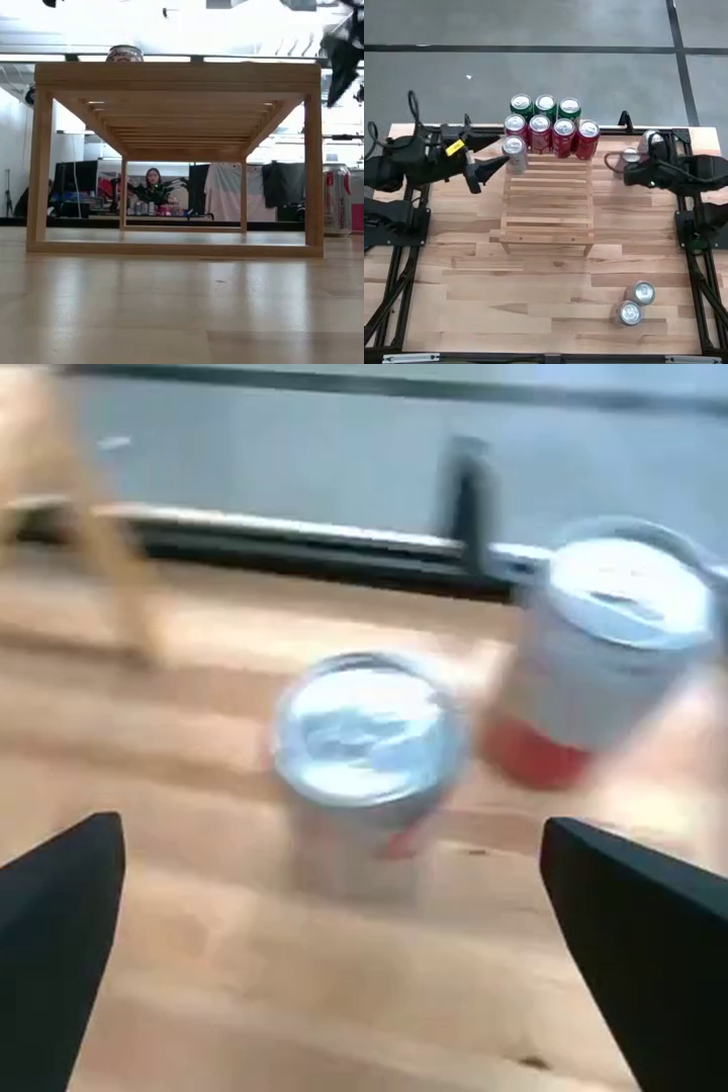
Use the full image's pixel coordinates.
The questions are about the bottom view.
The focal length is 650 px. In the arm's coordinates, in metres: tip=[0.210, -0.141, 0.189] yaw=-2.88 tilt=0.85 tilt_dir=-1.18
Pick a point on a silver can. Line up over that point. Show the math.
Silver can: at (367, 759)
Spot straight below the gripper: (377, 979)
Gap right in the image ≈ 0.002 m
Gap up in the image ≈ 0.051 m
Image right, in the arm's axes = (cos(yaw), sin(yaw)) = (cos(-2.88), sin(-2.88)) = (-0.966, -0.259)
Image up, in the arm's axes = (-sin(yaw), cos(yaw)) = (0.259, -0.966)
Move = gap right × image right + gap up × image up = 0.002 × (-0.966, -0.259) + 0.051 × (0.259, -0.966) = (0.011, -0.050) m
Goal = tip + move = (0.210, -0.141) + (0.011, -0.050) = (0.221, -0.191) m
Length of the move = √(0.011² + (-0.050)²) = 0.051 m
Lined up before moving (within 0.02 m)? 0.051 ≥ 0.02, so no
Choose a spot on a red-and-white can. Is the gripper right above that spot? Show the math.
Red-and-white can: at (615, 647)
Spot straight below the gripper: (377, 979)
Gap right in the image ≈ 0.086 m
Gap up in the image ≈ 0.090 m
Image right, in the arm's axes = (cos(yaw), sin(yaw)) = (cos(-2.88), sin(-2.88)) = (-0.966, -0.259)
Image up, in the arm's axes = (-sin(yaw), cos(yaw)) = (0.259, -0.966)
Move = gap right × image right + gap up × image up = 0.086 × (-0.966, -0.259) + 0.090 × (0.259, -0.966) = (-0.060, -0.109) m
Goal = tip + move = (0.210, -0.141) + (-0.060, -0.109) = (0.150, -0.250) m
Length of the move = √((-0.060)² + (-0.109)²) = 0.124 m
Lined up (within 0.02 m)? 0.124 ≥ 0.02, so no
